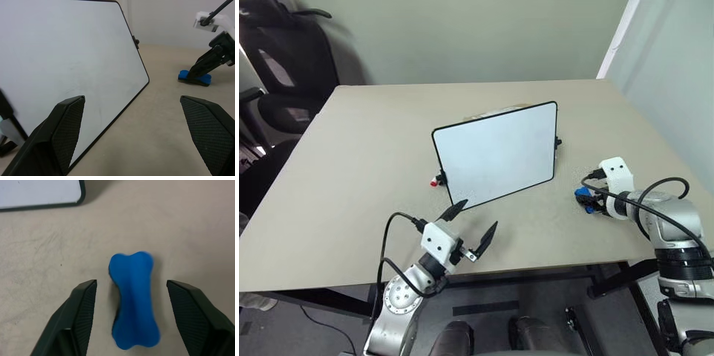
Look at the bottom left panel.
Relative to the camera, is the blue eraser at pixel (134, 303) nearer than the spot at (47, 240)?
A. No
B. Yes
B

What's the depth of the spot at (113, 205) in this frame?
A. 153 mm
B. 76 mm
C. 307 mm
A

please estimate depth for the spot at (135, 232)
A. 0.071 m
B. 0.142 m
B

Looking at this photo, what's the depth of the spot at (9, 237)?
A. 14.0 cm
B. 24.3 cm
A

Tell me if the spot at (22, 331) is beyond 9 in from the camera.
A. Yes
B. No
B

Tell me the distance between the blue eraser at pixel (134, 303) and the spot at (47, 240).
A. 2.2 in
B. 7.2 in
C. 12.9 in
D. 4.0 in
D

